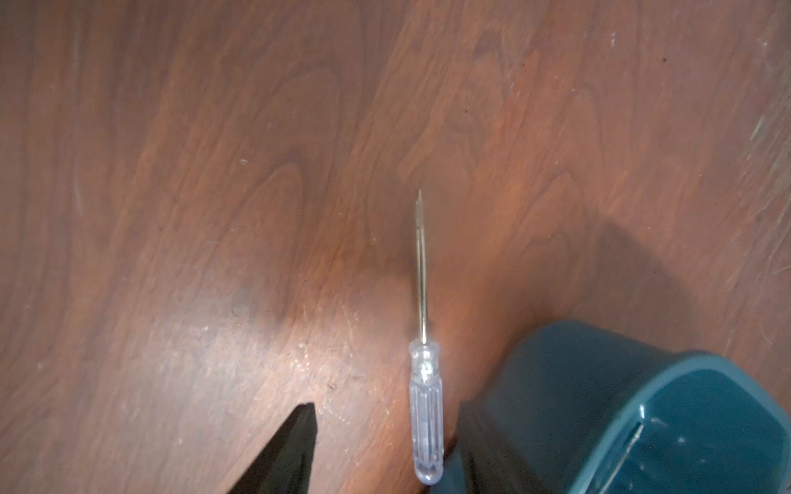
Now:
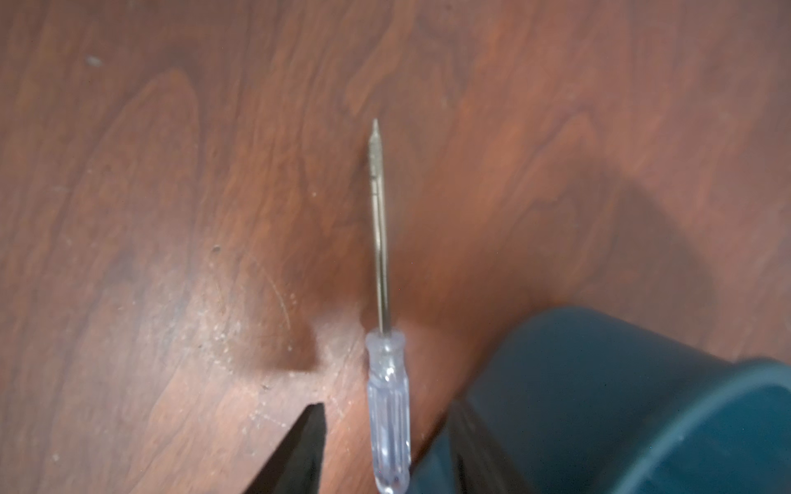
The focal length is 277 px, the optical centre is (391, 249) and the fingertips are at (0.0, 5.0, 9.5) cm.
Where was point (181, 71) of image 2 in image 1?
[294, 163]
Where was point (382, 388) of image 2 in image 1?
[423, 386]
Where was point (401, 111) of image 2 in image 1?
[434, 180]
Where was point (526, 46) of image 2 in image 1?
[521, 131]
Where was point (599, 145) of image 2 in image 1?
[580, 195]
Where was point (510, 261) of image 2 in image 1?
[517, 284]
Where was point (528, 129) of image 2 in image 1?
[525, 186]
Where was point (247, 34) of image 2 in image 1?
[336, 138]
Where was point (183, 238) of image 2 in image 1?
[285, 274]
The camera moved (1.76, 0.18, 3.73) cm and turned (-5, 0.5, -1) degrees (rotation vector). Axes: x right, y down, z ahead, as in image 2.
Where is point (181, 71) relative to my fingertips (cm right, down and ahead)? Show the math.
Match in image 1: (294, 163)
Lens distortion: small
Without the rotation = (294, 163) rotated by (5, -0.5, 1) degrees = (290, 134)
Parallax in x = 290 - 181 = 109 px
Pixels from centre = 290 - 391 = -101 px
Depth = (focal length × move right - pixels from centre × move ahead) / parallax = (277 × 1.76 - (-101) × 3.73) / 109 = (487.52 - (-376.73)) / 109 = 864.25 / 109 = 7.9 cm
Right of the camera ≈ -6.0 cm
Down from the camera ≈ -4.8 cm
Offset = (right, down, depth) - fingertips = (-6.0, -4.8, 7.9) - (0.0, 5.0, 9.5) = (-6.0, -9.8, -1.6) cm
Between the fingers? no
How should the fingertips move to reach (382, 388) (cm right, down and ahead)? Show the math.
Match in image 1: (423, 386)
Lens distortion: small
Without the rotation = (423, 386) rotated by (5, -0.5, 1) degrees = (417, 357)
Parallax in x = 417 - 382 = 35 px
Pixels from centre = 417 - 391 = 26 px
Depth = (focal length × move right - pixels from centre × move ahead) / parallax = (277 × 1.76 - 26 × 3.73) / 35 = (487.52 - 96.98) / 35 = 390.54 / 35 = 11.2 cm
Right of the camera ≈ -0.4 cm
Down from the camera ≈ 5.3 cm
Offset = (right, down, depth) - fingertips = (-0.4, 5.3, 11.2) - (0.0, 5.0, 9.5) = (-0.4, 0.3, 1.7) cm
Between the fingers? maybe
